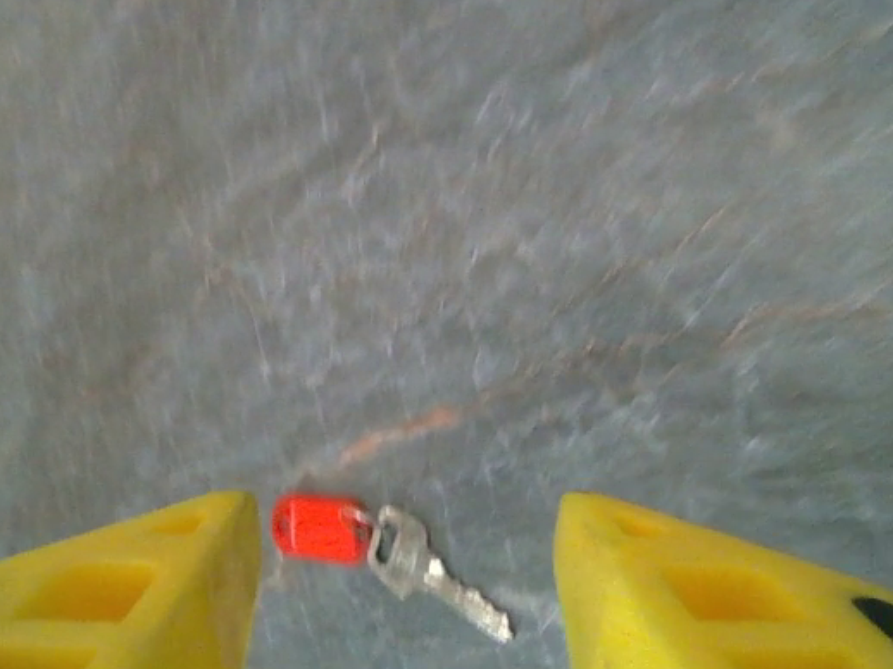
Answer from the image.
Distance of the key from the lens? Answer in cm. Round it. Close to 21cm.
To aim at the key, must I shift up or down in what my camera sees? I'd say down.
